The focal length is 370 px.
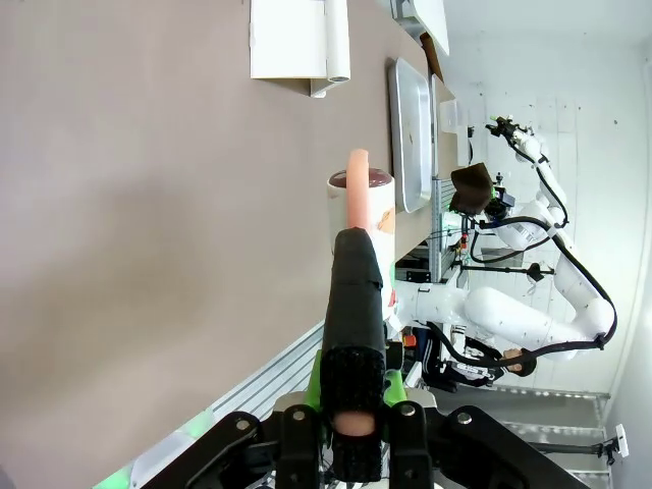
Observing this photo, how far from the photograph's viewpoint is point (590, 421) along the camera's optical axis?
2929mm

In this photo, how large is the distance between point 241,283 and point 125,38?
270 mm

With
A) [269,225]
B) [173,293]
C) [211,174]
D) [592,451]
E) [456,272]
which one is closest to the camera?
[173,293]

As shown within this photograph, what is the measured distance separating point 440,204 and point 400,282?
3.861 ft

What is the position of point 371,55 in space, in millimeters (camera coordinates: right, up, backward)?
(91, 389, -667)

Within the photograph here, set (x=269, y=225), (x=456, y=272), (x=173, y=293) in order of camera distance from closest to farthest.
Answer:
(x=173, y=293), (x=269, y=225), (x=456, y=272)

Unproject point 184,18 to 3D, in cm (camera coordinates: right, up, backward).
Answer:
(-13.1, 21.5, -28.0)

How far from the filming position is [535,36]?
2841 mm

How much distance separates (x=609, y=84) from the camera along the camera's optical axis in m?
2.58

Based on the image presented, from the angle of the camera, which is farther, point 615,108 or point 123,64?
point 615,108

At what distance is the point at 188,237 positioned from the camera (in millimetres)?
321

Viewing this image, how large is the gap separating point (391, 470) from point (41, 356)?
0.25m

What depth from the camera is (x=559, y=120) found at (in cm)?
297.2

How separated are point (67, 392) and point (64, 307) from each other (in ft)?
0.22

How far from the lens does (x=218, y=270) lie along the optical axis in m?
0.36

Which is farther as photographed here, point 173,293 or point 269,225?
point 269,225

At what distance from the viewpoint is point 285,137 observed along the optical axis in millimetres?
441

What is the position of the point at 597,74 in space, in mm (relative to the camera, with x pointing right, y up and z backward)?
(2655, 1712, -2617)

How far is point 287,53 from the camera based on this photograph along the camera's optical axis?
14.68 inches

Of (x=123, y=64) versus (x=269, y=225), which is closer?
(x=123, y=64)

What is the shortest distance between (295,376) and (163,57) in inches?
26.54

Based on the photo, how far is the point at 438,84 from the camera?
2.08 m

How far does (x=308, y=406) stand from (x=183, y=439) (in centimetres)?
44.7
